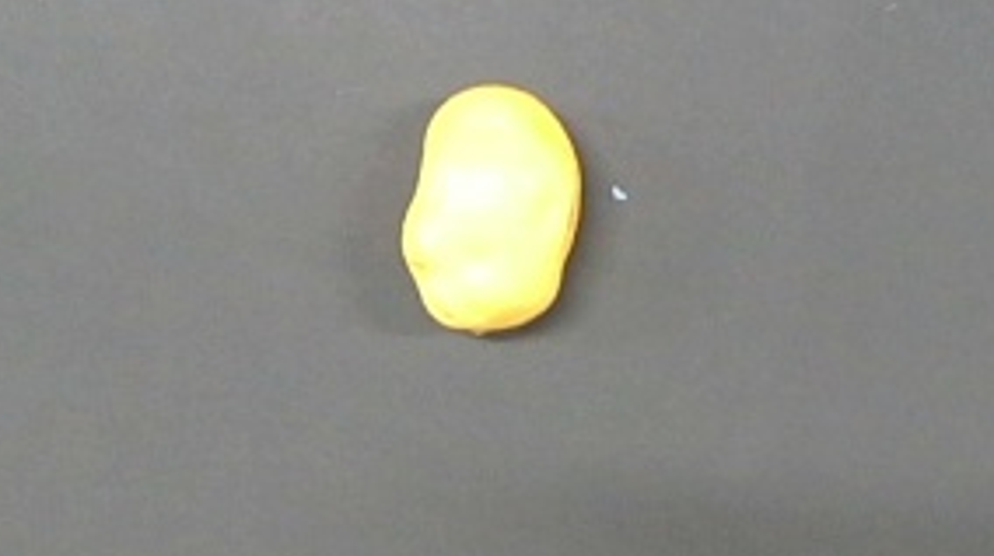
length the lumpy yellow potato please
approx. 9.2 cm

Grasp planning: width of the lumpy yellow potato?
approx. 6.2 cm

